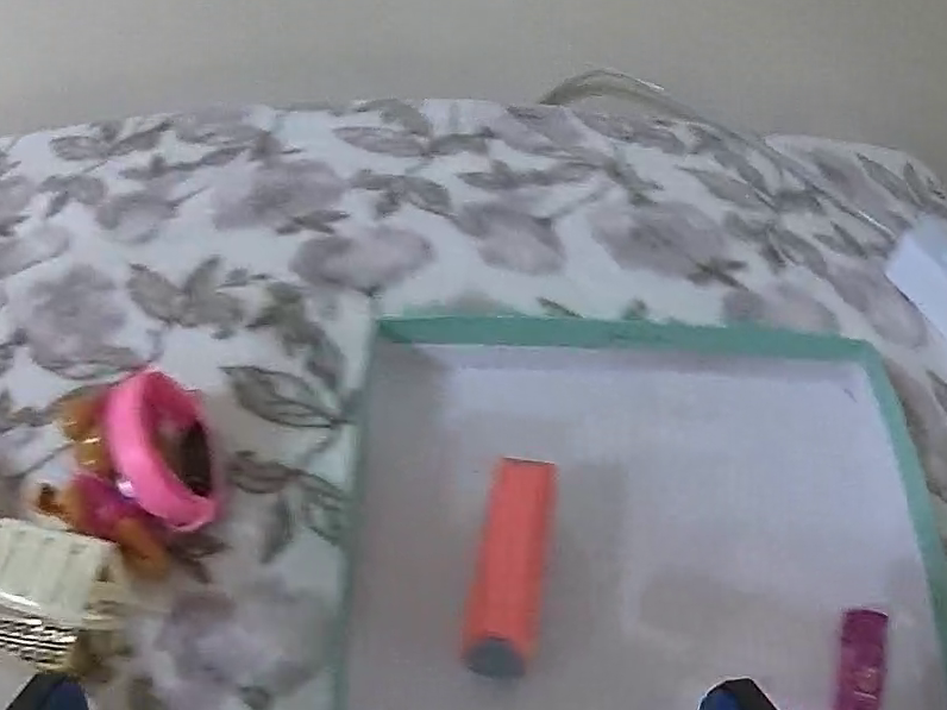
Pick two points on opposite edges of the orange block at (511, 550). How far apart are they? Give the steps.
True size ≈ 7.0 cm
Edge pixels: (494, 674), (525, 460)
Apparent size = sqrt((525 - 494)^2 + (674 - 460)^2) = 216 px
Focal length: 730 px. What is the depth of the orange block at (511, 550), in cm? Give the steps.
Depth = focal length * true size / apparent size = 730 * 7.0 / 216 = 23.7 cm
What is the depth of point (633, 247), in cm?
35.3
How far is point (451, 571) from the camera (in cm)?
26.5
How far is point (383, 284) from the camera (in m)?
0.34
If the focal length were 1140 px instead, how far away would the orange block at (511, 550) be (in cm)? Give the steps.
Depth = focal length * true size / apparent size = 1140 * 7.0 / 216 = 36.9 cm
